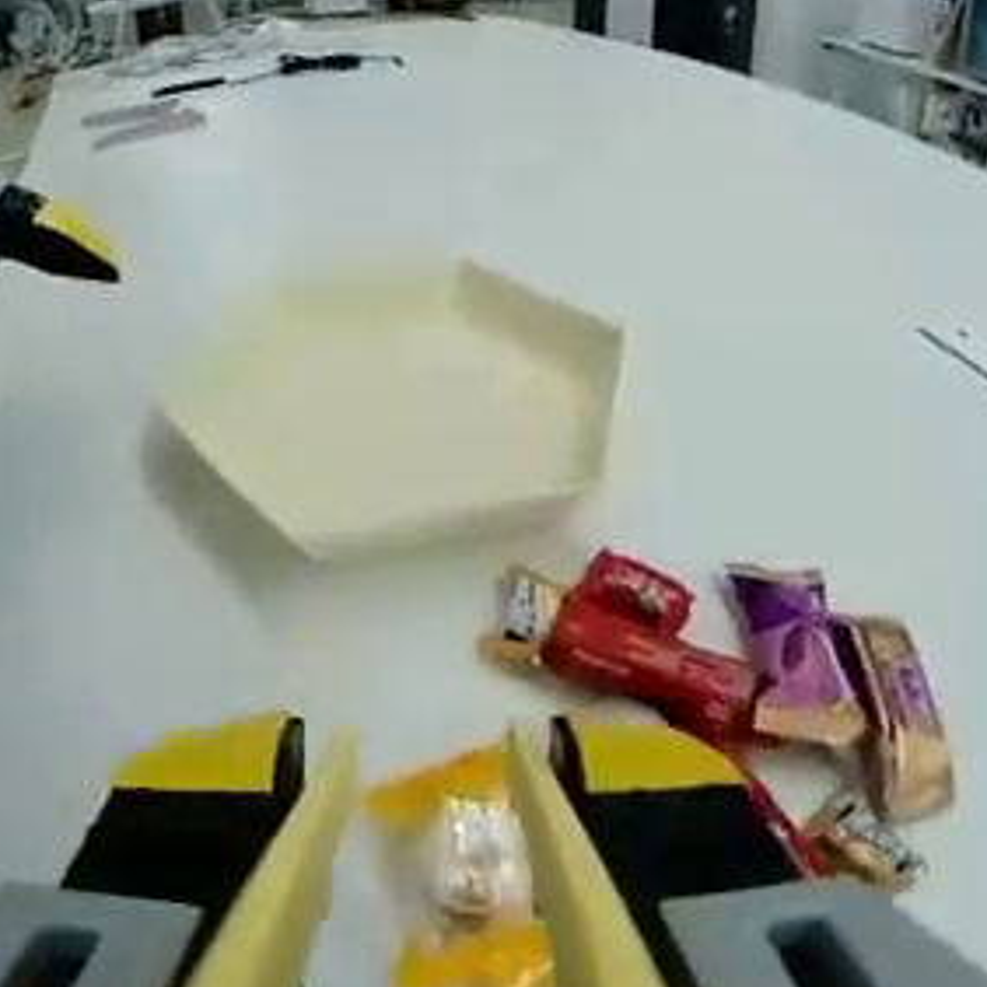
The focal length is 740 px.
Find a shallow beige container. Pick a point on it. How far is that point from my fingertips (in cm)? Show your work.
Where the fingertips would meet: pixel (492, 698), depth ≈ 12.8 cm
Shallow beige container: pixel (432, 404), depth ≈ 35.5 cm
Ahead = object depth - fingertip depth = 35.5 - 12.8 = 22.7 cm
Right of the fingertips ≈ -1.1 cm
Down from the fingertips ≈ -5.2 cm
Total distance = √(ahead² + right² + down²) = √(22.7² + (-1.1)² + (-5.2)²) = 23.3 cm
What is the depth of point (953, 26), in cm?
180.6
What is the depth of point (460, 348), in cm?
39.4
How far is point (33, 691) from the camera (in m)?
0.223
